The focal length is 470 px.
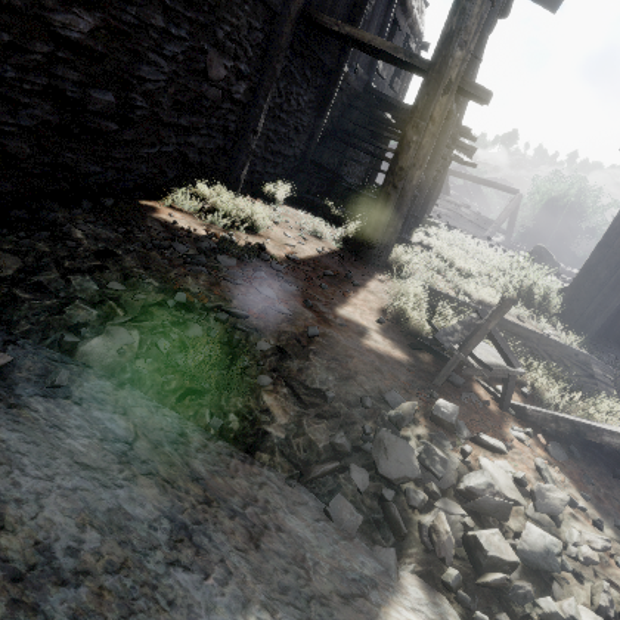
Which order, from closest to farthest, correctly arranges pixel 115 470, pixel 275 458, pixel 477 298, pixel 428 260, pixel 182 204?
pixel 115 470 → pixel 275 458 → pixel 182 204 → pixel 477 298 → pixel 428 260

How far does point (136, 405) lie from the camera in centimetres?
232

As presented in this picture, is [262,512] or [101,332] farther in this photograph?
[101,332]

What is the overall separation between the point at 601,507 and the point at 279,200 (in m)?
5.34

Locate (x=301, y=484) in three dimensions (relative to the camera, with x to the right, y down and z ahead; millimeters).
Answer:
(-33, 795, 2322)

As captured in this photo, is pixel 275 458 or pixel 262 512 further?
pixel 275 458

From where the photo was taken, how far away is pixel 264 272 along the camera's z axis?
399cm

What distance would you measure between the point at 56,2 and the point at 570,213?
4194 centimetres

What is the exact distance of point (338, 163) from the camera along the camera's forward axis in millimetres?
10438

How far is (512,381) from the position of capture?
3.31m

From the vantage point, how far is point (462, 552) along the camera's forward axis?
2.24m

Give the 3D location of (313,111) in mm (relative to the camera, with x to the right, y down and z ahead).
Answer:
(66, -3421, 7726)

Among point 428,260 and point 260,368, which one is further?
point 428,260

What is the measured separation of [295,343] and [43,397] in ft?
4.83

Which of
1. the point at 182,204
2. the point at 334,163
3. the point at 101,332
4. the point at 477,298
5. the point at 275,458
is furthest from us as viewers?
the point at 334,163

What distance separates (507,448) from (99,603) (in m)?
2.31

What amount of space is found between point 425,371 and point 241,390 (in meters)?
1.47

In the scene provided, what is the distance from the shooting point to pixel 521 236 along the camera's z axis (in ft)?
121

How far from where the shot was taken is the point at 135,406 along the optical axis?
2.31 meters

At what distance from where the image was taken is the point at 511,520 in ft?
8.06

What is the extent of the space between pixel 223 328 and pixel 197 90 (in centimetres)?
274

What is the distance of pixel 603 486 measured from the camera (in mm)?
2986

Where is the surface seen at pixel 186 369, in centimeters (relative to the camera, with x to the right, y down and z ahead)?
(-65, 30, 259)
